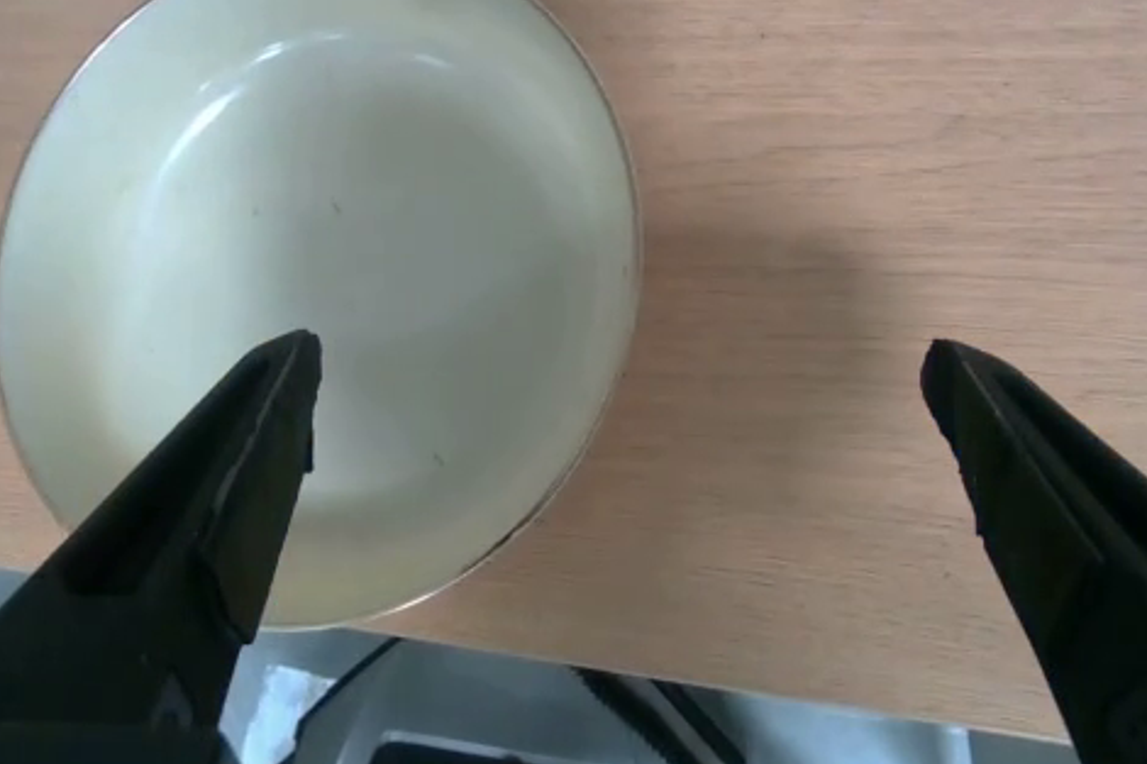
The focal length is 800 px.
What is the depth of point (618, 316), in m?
0.17
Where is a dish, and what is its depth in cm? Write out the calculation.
Location: (318, 308)
Edges: (41, 131), (601, 408)
Apparent size = √((601 - 41)² + (408 - 131)²) = 625 px
Real size ≈ 14.0 cm
Distance from the camera = focal length × real size / apparent size = 800 × 14.0 / 625 = 17.9 cm
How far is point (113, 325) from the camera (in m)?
0.19
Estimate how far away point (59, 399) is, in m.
0.18
